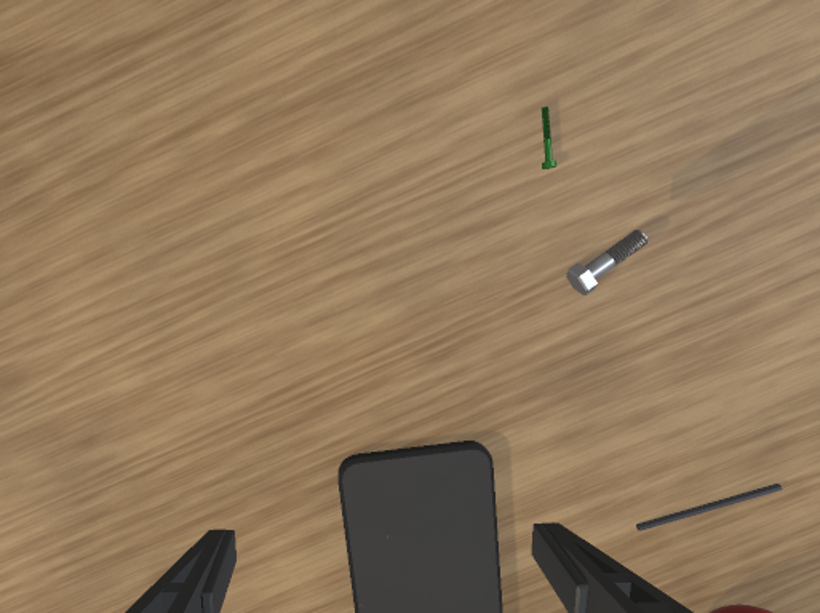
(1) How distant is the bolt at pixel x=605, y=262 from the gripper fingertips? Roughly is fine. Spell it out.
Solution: one hundred sixty-two millimetres
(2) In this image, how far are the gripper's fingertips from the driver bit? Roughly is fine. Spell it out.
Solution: two hundred eleven millimetres
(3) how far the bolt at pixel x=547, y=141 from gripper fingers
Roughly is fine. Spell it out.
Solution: one hundred seventy-eight millimetres
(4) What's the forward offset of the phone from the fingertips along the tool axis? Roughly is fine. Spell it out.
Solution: one hundred nine millimetres
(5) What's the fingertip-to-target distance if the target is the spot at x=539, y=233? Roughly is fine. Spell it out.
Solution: one hundred sixty-one millimetres
